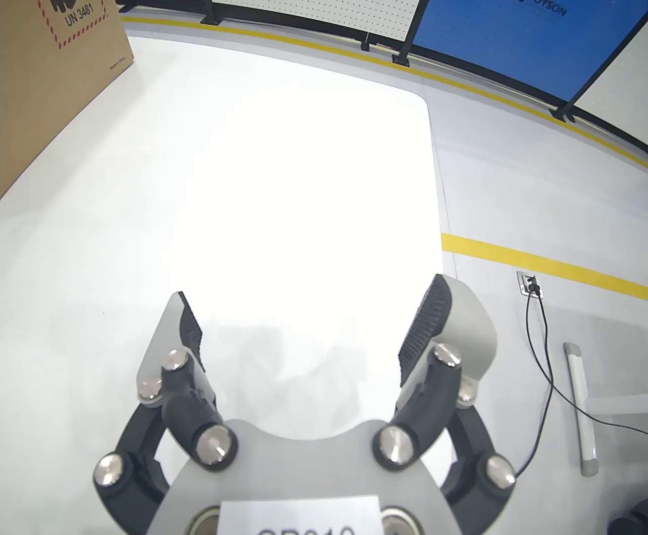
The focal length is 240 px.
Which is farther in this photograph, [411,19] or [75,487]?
[411,19]

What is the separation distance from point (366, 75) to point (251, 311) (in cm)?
207.6

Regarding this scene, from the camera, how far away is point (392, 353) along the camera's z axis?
0.202 meters

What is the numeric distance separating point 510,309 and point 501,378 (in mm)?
313

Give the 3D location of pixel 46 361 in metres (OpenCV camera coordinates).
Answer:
(-0.200, 0.064, 0.174)

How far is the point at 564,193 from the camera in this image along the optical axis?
1433mm

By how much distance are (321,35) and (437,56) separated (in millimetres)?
921

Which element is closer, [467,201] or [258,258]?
[258,258]

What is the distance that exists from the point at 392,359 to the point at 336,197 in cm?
16.7

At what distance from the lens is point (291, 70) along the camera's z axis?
1.165 feet

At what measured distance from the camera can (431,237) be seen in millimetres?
258

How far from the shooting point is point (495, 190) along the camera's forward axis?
4.384 feet

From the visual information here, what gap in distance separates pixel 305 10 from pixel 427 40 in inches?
36.39

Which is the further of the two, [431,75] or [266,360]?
[431,75]

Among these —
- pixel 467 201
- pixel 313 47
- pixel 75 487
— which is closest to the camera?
pixel 75 487

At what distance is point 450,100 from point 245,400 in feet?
7.382

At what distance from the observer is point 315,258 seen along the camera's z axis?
0.231m

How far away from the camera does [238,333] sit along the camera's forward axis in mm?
197

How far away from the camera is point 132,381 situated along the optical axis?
176mm

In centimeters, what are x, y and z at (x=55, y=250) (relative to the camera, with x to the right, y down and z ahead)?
(-22.6, -2.1, 20.5)

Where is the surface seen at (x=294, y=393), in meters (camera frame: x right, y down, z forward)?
(-0.015, 0.090, 0.185)

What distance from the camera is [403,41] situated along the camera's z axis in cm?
169.8

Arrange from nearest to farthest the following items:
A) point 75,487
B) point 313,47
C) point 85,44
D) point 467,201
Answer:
1. point 75,487
2. point 85,44
3. point 467,201
4. point 313,47
